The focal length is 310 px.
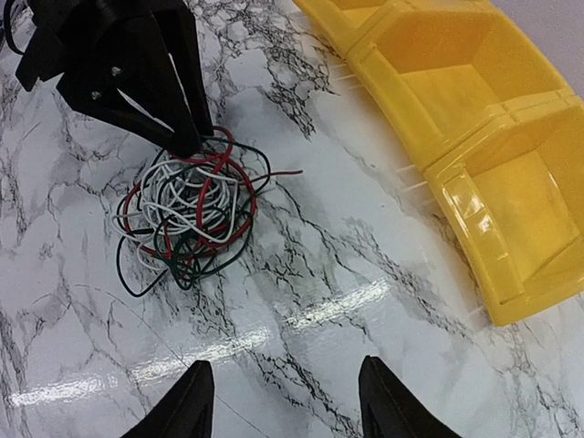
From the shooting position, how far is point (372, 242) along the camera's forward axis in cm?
21.4

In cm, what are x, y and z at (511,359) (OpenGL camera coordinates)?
(17.2, -10.9, -17.9)

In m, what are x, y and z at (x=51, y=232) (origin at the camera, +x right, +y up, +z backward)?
(-0.194, -0.013, -0.213)

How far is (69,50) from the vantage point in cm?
11.3

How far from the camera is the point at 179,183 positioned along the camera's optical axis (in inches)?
7.66

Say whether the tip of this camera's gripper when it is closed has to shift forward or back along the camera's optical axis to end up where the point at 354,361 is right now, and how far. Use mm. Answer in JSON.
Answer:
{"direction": "forward", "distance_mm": 90}

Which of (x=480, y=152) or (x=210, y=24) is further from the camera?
(x=210, y=24)

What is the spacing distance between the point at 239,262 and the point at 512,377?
22.5 centimetres

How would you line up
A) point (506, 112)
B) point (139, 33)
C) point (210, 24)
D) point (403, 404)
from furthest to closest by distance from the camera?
point (210, 24) > point (506, 112) > point (139, 33) > point (403, 404)

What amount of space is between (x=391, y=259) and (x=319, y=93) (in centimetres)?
15.5

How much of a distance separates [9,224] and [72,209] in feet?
0.265

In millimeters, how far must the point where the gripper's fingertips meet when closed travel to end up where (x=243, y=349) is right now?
102

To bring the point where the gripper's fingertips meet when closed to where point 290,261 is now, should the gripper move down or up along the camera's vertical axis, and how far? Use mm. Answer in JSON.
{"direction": "up", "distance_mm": 22}

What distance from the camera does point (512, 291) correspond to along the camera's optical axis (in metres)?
0.160

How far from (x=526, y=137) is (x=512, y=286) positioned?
0.121 meters

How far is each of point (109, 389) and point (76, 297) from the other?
71 mm

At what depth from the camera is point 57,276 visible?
199 mm

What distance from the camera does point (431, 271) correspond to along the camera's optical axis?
0.675 ft

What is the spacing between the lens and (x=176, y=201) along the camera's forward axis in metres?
0.189

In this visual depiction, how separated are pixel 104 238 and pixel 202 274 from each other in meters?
0.087

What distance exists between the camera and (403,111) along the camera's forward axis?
0.210m

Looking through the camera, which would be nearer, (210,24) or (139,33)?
(139,33)

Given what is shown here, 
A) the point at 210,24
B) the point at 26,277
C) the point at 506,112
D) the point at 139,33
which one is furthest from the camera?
the point at 210,24

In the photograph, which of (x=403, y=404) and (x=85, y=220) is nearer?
(x=403, y=404)

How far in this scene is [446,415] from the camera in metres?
0.167

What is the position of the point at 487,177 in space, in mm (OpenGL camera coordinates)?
(174, 34, -231)

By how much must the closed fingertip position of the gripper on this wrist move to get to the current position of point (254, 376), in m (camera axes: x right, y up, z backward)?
(-0.020, -0.049, -0.087)
